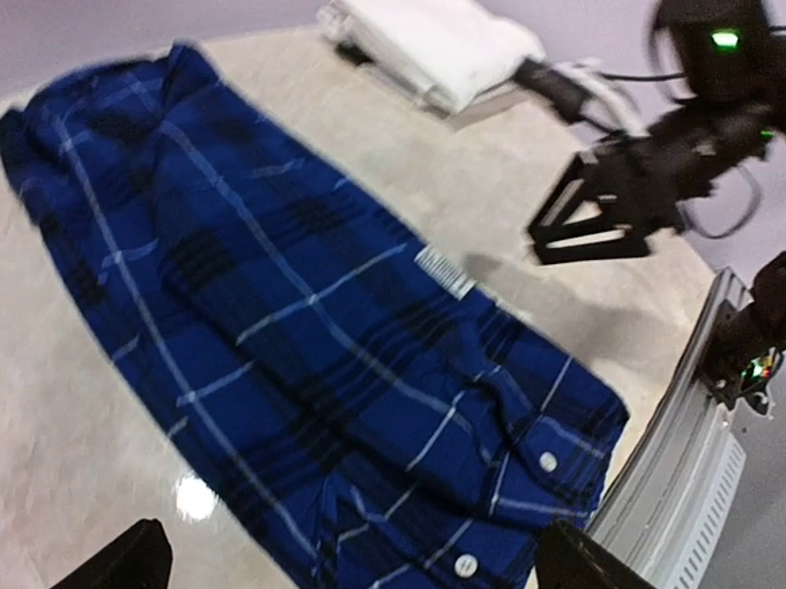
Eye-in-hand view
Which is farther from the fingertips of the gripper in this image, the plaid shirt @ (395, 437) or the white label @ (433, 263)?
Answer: white label
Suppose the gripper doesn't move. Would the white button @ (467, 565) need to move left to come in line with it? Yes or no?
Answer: yes
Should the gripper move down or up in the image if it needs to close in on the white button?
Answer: down
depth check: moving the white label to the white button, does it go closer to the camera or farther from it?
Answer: closer
